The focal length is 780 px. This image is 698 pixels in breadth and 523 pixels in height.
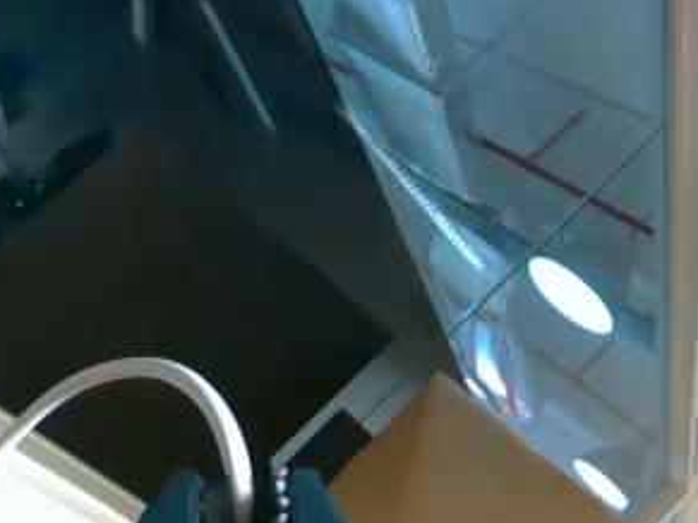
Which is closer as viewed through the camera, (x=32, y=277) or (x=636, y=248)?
(x=32, y=277)

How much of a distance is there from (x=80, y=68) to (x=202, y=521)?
582mm

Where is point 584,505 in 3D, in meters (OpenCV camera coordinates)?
(0.260, 0.274, 0.930)

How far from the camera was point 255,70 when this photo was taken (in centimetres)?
71.3

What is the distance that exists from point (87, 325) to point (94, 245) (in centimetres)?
9.1

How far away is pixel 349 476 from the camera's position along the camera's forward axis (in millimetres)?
1025

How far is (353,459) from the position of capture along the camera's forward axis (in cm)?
103.6

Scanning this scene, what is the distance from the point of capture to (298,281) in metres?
0.92

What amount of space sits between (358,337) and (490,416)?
7.60 inches

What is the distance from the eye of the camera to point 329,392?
108.8 centimetres

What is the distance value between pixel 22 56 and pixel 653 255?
1.26 m

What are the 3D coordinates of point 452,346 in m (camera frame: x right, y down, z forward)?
(0.149, 0.127, 1.210)

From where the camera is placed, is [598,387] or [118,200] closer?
[118,200]

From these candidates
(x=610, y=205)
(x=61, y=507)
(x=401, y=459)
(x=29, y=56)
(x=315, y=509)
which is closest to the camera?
(x=315, y=509)

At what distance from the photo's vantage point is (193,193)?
0.74m

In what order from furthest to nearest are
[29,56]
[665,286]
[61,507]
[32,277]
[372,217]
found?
[665,286]
[372,217]
[61,507]
[32,277]
[29,56]

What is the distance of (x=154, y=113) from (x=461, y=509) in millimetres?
599

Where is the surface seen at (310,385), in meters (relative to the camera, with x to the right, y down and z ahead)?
(-0.055, 0.164, 1.046)

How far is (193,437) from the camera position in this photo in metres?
0.91

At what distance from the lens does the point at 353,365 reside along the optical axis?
1087 millimetres

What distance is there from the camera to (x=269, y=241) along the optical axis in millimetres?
848

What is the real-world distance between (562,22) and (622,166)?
310 mm

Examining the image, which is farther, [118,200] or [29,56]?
[118,200]
